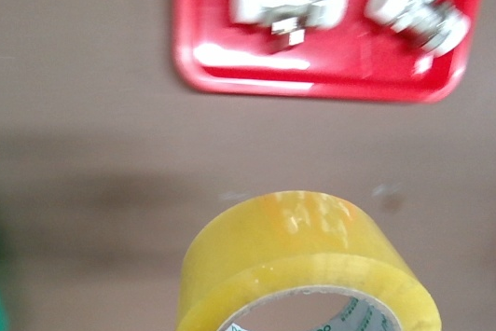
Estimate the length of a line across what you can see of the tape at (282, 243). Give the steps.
Actual size ≈ 9.6 cm
Opposite edges: (179, 301), (434, 305)
Apparent size = √((434 − 179)² + (305 − 301)²) = 255 px
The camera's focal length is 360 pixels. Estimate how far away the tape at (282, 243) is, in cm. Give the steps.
Depth = focal length × actual size ÷ apparent size = 360 × 9.6 ÷ 255 = 13.6 cm
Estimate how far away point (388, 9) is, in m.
0.37
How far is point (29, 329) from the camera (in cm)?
42.5
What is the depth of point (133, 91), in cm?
36.9
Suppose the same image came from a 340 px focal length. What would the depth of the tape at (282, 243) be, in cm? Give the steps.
Depth = focal length × actual size ÷ apparent size = 340 × 9.6 ÷ 255 = 12.8 cm
